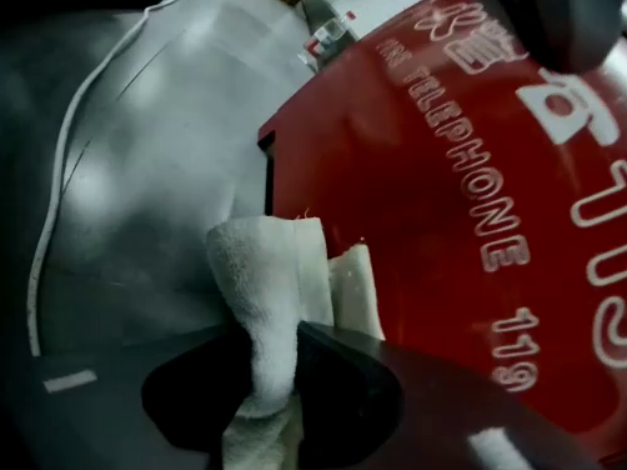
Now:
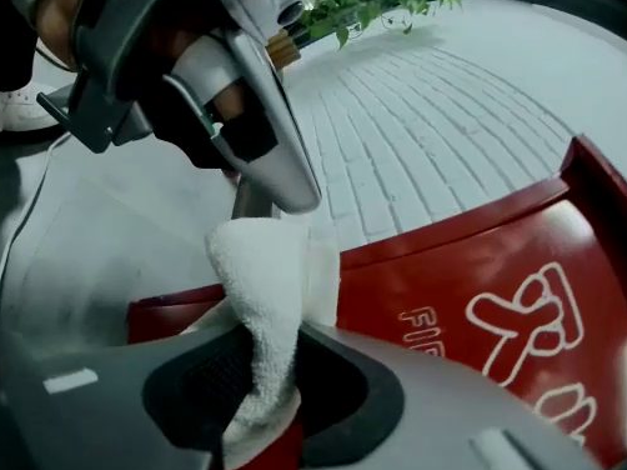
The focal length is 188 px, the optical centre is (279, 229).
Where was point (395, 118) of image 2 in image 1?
out of view
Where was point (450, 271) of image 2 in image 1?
moved
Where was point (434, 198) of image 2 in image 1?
out of view
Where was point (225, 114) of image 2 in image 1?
moved
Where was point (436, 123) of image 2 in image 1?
out of view
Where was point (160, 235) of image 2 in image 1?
[275, 84]
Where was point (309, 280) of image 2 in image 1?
moved
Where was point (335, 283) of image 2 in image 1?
moved
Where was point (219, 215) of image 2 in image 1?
hidden
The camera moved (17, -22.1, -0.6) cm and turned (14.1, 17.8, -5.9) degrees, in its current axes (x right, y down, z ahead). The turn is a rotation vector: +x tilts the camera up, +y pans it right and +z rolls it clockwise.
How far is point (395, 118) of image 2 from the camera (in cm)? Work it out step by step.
Same point in image 1: out of view, so can't triangulate
Depth ~ 47.4 cm
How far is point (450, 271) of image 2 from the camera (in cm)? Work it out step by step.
Same point in image 1: it moved, so can't triangulate
Depth ~ 7.8 cm
